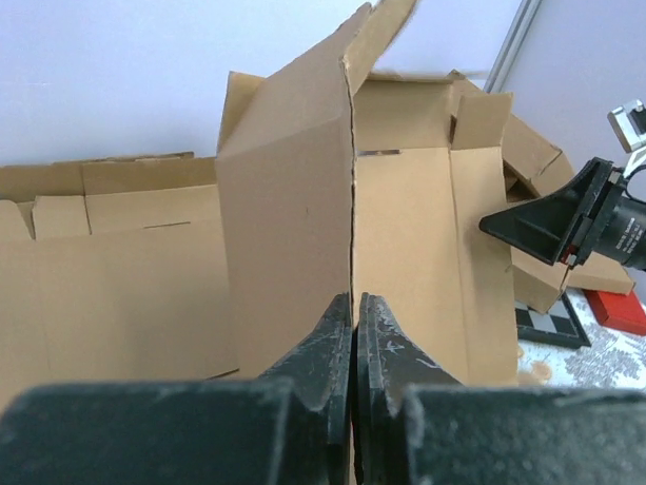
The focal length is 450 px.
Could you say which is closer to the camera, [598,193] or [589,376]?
[598,193]

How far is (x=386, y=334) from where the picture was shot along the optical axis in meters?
0.10

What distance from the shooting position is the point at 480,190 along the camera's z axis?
1.352 ft

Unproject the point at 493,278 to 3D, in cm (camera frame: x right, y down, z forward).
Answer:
(16.4, 3.5, 41.9)

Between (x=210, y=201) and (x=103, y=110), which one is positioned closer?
(x=103, y=110)

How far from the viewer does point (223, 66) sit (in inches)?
24.26

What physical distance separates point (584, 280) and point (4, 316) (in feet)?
2.51

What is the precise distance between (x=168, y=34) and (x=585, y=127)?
71.0cm

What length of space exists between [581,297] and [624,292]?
0.242 feet

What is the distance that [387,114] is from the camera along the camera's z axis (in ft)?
1.15

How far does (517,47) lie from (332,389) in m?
0.98

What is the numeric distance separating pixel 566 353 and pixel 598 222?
32.9cm

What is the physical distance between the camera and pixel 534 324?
0.62 metres

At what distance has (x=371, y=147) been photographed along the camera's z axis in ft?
1.18

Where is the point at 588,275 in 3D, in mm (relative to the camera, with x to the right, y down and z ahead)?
(427, 53, 686)

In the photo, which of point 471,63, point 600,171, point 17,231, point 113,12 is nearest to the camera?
point 600,171

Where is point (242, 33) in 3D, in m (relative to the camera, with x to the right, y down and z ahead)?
(-0.102, -0.270, 0.599)

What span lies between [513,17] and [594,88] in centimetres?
21.0

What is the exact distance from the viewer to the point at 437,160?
0.39 metres

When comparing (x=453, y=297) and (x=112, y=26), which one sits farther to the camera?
(x=112, y=26)

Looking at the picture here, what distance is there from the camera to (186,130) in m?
0.65

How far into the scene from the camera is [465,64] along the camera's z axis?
0.85 meters

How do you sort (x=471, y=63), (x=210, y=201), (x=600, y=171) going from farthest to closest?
(x=471, y=63)
(x=210, y=201)
(x=600, y=171)
